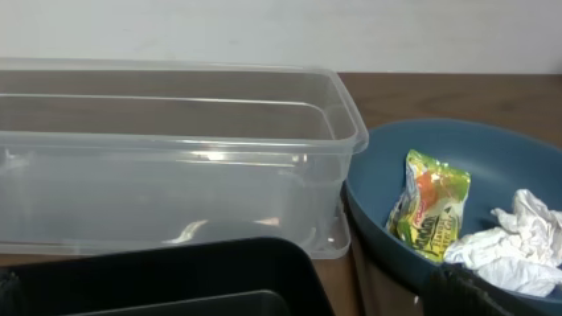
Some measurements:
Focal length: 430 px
What lateral offset do the fingertips have to make up to be aligned with the snack wrapper located at (425, 217) (meters)? Roughly is fine. 0.16 to the right
After a 0.08 metres push forward along its pointing axis, is the end effector still shy of the snack wrapper located at (425, 217)? yes
